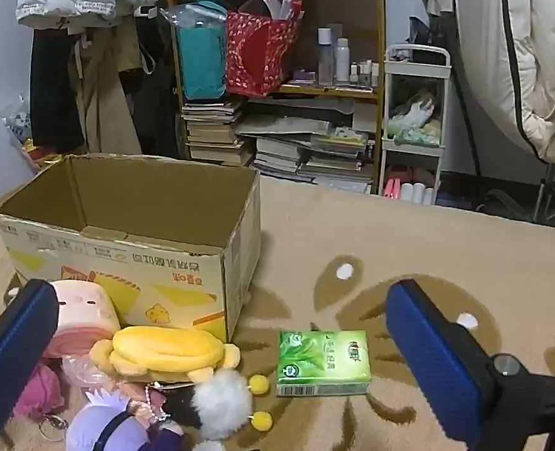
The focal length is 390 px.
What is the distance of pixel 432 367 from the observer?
85 millimetres

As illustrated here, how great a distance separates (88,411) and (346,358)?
0.200 meters

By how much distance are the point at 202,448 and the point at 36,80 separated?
128.7 centimetres

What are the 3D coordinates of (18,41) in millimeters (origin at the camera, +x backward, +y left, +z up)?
(-1095, 966, 674)

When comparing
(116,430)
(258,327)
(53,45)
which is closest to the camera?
(116,430)

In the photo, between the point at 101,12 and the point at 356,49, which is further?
the point at 356,49

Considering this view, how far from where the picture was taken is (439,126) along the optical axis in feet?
3.521

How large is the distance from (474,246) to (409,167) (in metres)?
0.876

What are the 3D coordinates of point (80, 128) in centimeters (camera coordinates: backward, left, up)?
(-121.3, 69.4, 33.4)

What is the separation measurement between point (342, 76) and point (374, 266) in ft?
2.972

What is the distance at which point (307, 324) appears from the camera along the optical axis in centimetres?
37.1

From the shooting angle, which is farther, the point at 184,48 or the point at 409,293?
the point at 184,48

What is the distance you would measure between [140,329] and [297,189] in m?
0.375

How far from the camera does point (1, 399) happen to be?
0.062m

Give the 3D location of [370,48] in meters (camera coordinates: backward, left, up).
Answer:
(-1.203, -0.334, 0.590)

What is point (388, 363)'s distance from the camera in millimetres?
324

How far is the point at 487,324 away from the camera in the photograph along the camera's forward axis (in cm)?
34.7

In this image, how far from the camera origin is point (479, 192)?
1.321 metres

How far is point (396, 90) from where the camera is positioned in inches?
44.53

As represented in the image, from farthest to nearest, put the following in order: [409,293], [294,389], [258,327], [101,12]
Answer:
1. [101,12]
2. [258,327]
3. [294,389]
4. [409,293]

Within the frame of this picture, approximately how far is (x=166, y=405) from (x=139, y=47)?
1.259 meters

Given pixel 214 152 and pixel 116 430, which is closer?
pixel 116 430

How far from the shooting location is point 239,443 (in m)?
0.265
